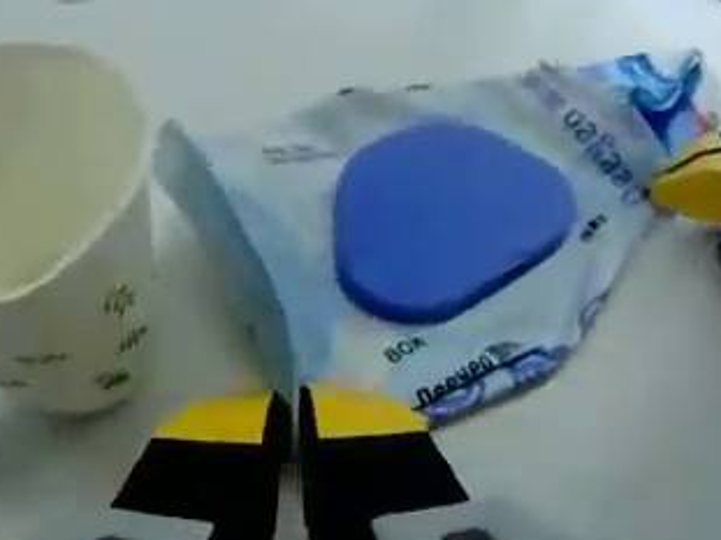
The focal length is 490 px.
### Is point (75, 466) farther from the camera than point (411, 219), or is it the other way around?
point (411, 219)

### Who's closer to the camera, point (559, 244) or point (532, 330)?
point (532, 330)

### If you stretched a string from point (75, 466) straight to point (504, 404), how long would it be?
13 cm

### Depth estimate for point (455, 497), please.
8 cm

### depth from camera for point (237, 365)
14 cm

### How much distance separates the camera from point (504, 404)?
15 cm

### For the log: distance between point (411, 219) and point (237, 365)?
8 cm

